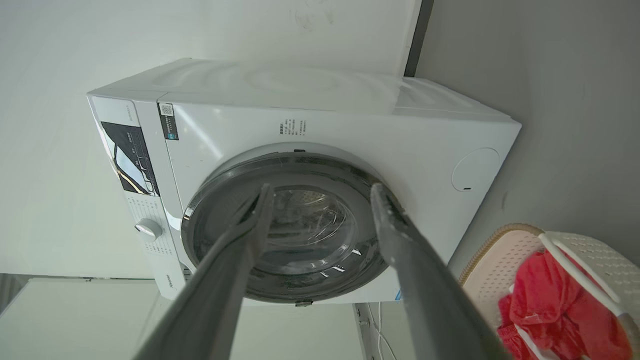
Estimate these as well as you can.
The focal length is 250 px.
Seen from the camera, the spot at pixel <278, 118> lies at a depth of 44 cm.
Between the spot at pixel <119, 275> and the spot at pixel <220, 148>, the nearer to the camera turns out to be the spot at pixel <220, 148>.
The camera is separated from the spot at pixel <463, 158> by 53 cm.
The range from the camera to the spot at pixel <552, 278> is 38 cm.
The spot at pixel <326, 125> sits 46 cm from the camera.
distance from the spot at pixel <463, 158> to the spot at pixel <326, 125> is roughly 31 cm
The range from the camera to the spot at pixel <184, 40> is 90 cm.
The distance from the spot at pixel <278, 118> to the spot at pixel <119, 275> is 180 cm.
